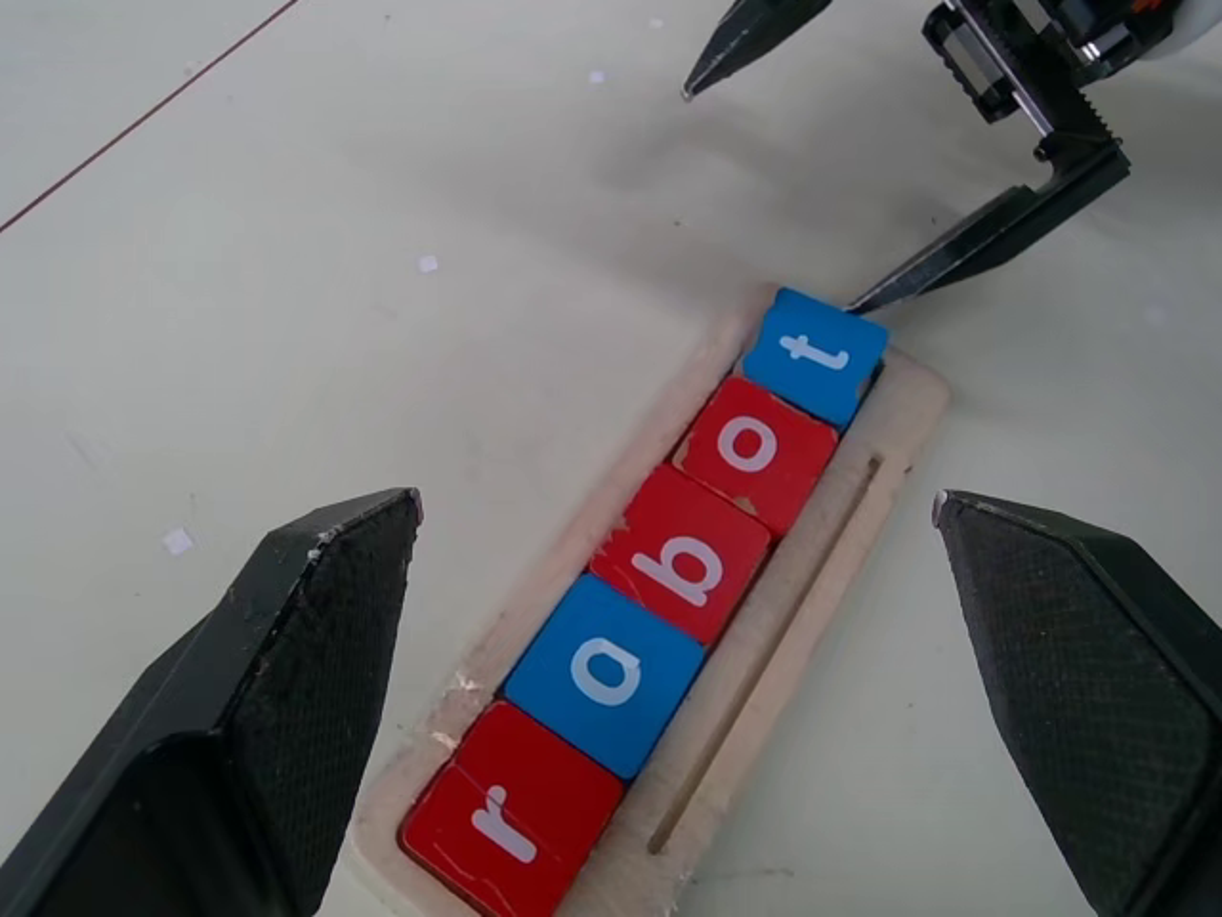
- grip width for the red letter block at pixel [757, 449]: 31 mm.
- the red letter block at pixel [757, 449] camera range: 175 mm.
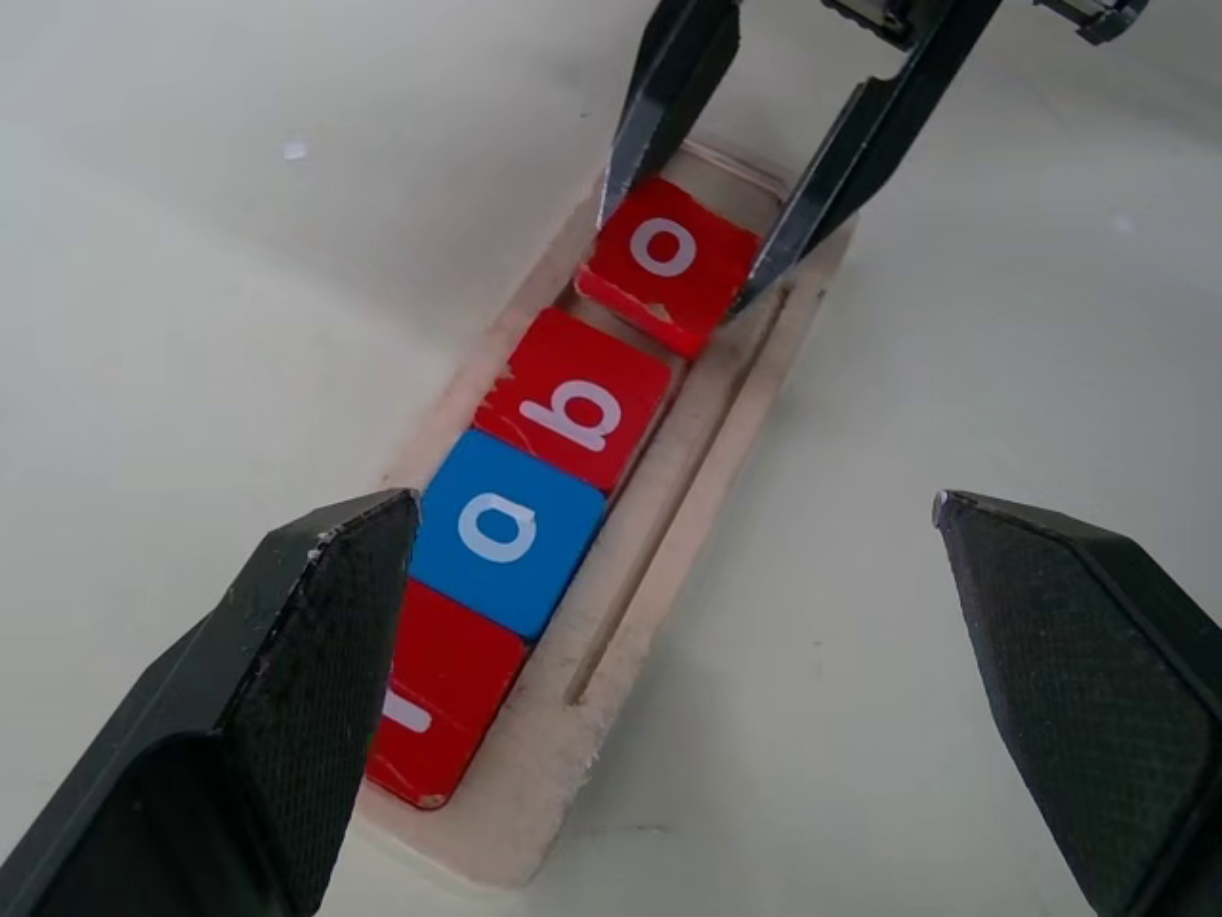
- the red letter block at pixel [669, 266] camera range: 157 mm.
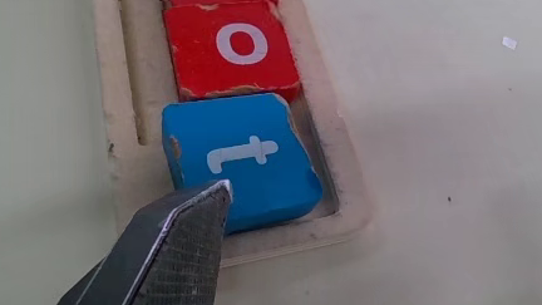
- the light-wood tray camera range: 132 mm.
